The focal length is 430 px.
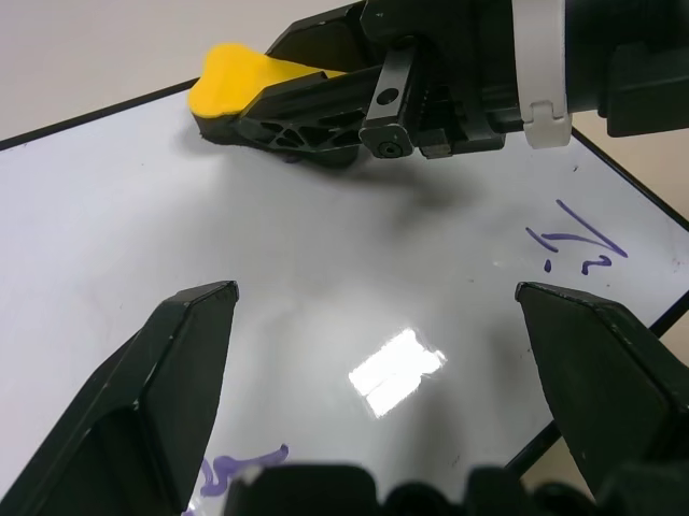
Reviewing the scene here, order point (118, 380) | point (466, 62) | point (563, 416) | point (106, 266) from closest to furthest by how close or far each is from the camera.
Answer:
point (118, 380) < point (563, 416) < point (466, 62) < point (106, 266)

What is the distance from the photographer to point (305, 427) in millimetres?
136

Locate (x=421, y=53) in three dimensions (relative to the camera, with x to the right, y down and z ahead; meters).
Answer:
(0.021, -0.058, 0.117)

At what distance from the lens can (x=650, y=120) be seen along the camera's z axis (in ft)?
0.346

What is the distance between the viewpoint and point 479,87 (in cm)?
12.2

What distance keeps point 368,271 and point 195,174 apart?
83mm

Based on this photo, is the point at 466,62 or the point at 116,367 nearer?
the point at 116,367

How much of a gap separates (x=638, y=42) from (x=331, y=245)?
0.113m

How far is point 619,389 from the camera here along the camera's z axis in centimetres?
6.8

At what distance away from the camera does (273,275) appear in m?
0.160

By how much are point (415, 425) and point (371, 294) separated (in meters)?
0.049

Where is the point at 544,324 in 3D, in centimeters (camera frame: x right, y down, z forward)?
(4.4, 1.4, 9.4)

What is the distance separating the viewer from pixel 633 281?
0.577 feet

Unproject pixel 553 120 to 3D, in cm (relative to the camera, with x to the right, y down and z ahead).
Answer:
(5.7, -3.8, 11.5)

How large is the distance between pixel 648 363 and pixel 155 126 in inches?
7.59

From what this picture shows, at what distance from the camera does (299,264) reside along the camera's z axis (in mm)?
164

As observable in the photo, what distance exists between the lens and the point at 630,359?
0.216 ft

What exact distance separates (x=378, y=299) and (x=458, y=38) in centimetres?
9.0

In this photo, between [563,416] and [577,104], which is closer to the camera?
[563,416]

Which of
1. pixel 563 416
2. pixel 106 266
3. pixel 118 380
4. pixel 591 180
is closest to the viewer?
pixel 118 380

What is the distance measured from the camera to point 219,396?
3.51 inches

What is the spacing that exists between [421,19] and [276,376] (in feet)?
0.381

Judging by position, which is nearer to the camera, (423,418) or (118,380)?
(118,380)
